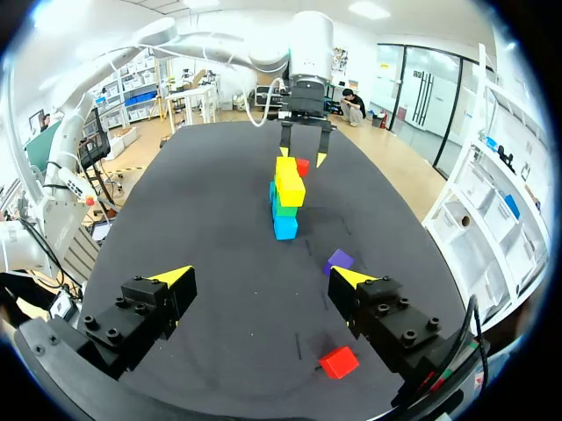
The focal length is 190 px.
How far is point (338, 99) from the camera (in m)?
3.786
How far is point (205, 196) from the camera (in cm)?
36.1
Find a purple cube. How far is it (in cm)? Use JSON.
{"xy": [340, 259], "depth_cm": 23.2}
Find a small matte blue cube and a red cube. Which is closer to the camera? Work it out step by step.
Small matte blue cube: pixel (285, 225), depth ≈ 27.6 cm
Red cube: pixel (301, 162), depth ≈ 41.9 cm
Compare the depths: 27.6 < 41.9
Answer: small matte blue cube
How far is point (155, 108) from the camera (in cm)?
331.7
